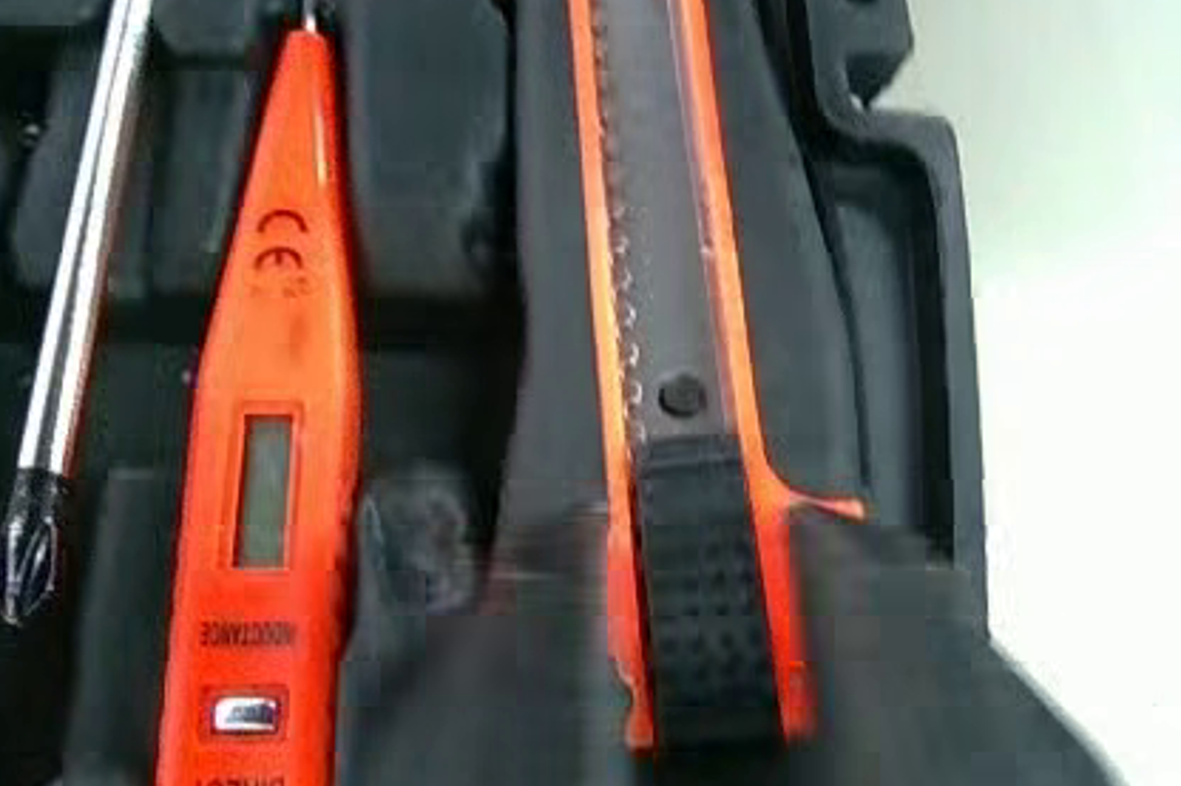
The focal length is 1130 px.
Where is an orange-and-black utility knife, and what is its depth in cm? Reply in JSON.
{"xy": [685, 330], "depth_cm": 11.5}
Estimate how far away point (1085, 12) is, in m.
0.18
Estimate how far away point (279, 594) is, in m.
0.11
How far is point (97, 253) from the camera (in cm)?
12.3
